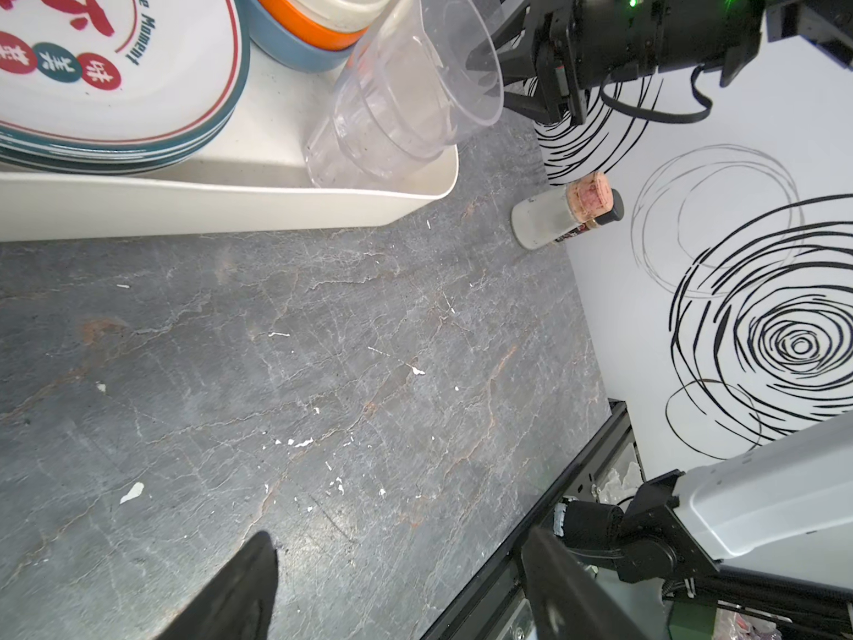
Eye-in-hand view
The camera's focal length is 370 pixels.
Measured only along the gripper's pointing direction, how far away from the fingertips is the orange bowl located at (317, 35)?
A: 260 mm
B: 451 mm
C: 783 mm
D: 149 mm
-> A
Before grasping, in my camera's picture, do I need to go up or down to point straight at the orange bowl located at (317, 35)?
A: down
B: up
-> B
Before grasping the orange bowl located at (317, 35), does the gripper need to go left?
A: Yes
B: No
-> A
